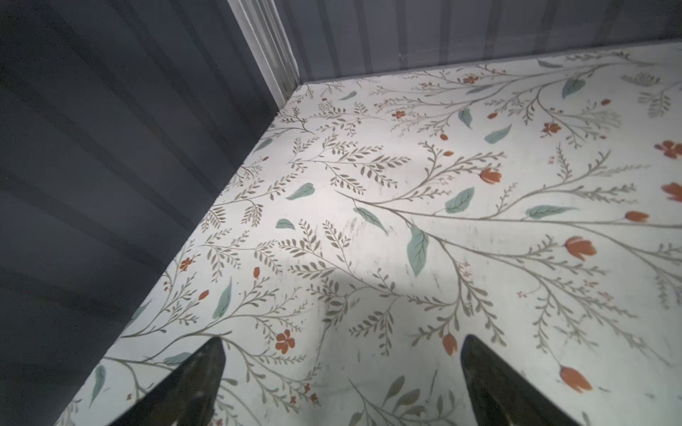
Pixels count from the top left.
Input: Exercise: find the lateral displacement from the fingertips to the red bloom @ x=285, y=342. [inches]
Output: left by 1.5 inches
Input: After going 1 inch forward, am I still short of the red bloom @ x=285, y=342?
Output: yes
